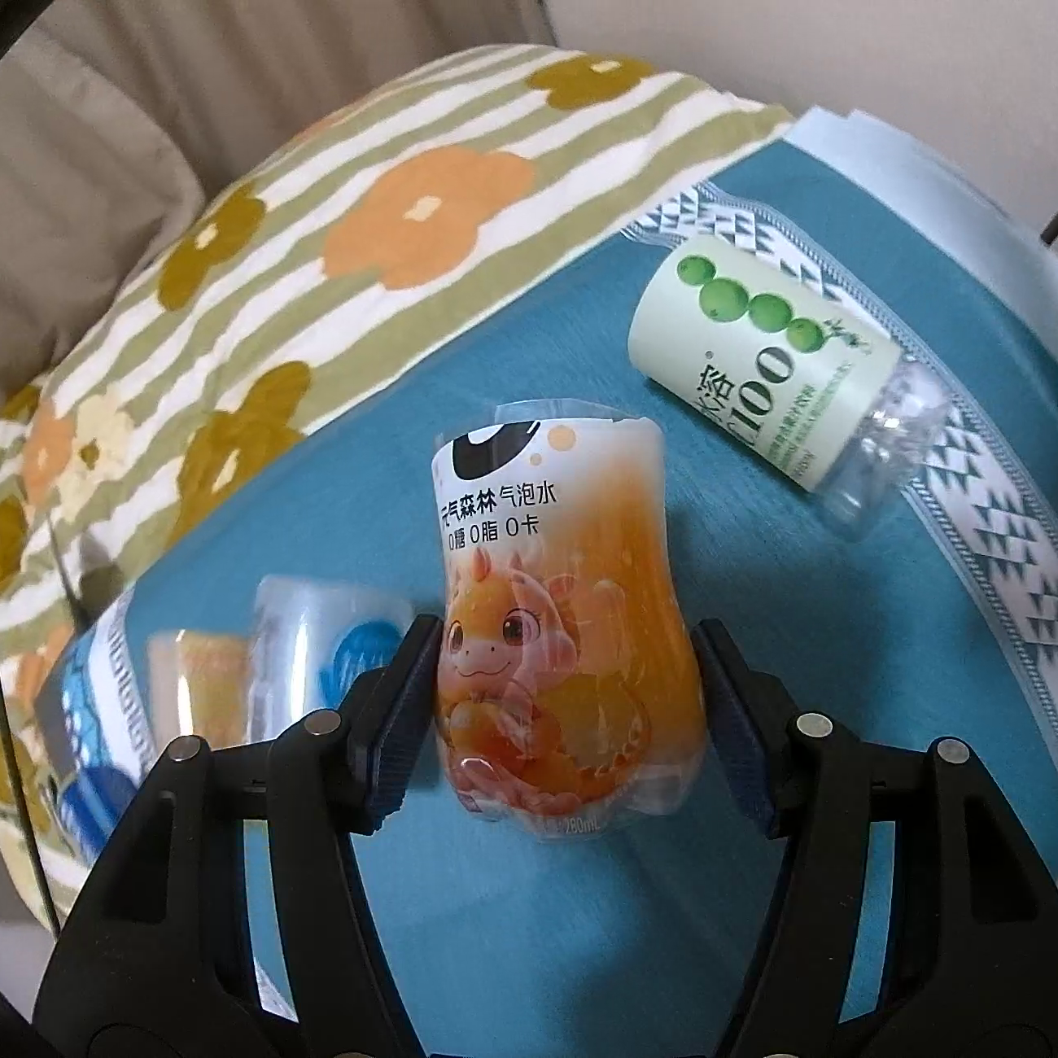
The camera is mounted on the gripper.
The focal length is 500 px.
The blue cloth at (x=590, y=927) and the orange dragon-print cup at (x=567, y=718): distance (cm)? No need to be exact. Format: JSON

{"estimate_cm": 14}

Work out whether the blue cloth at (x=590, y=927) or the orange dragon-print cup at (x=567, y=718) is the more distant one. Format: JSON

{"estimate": "blue cloth"}

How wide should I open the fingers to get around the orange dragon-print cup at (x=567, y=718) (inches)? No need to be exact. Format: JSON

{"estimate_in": 2}

